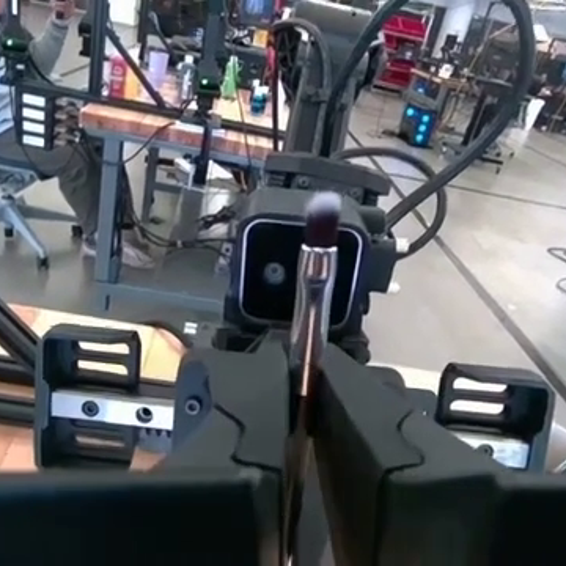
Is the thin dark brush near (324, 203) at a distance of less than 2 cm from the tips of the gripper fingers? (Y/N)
N
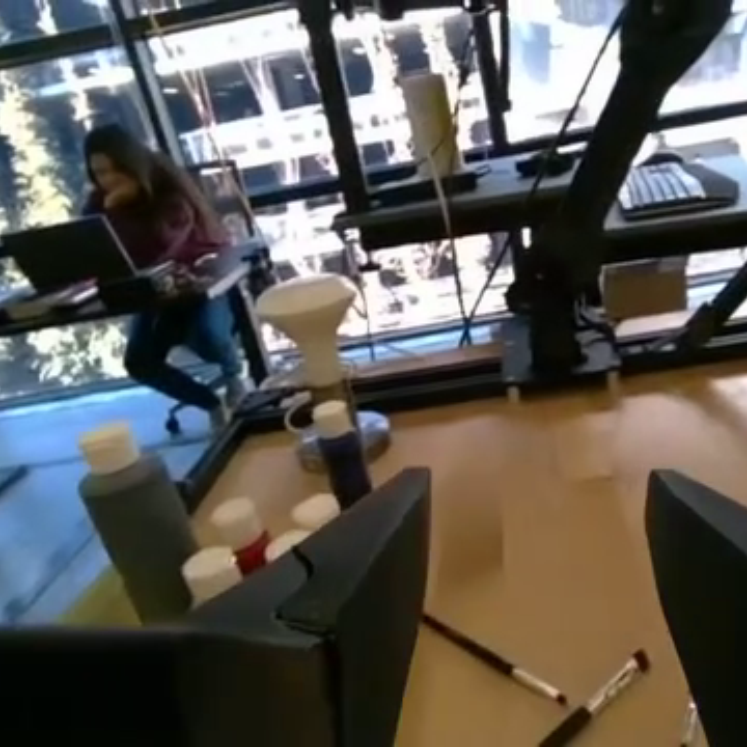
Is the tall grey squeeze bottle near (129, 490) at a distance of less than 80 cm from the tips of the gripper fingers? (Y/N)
Y
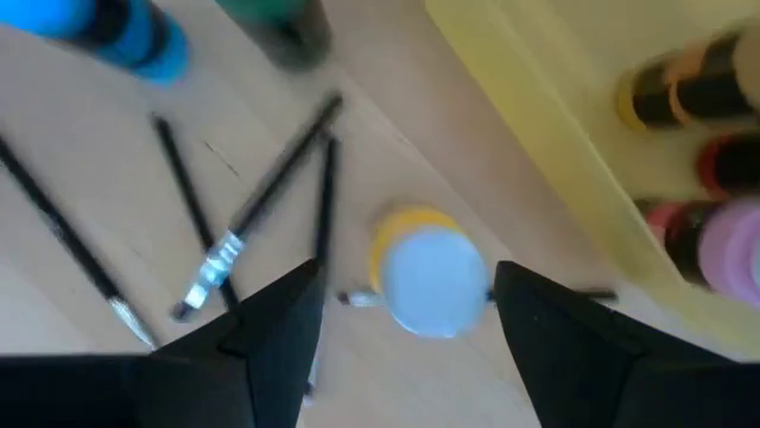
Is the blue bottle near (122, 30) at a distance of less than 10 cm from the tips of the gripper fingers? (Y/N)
N
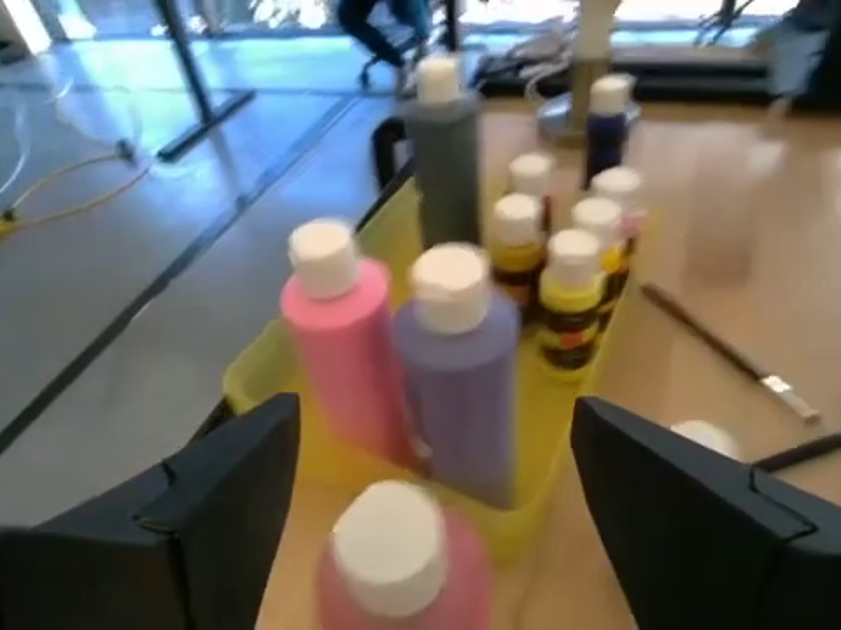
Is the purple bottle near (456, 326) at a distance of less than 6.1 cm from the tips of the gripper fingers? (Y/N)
N
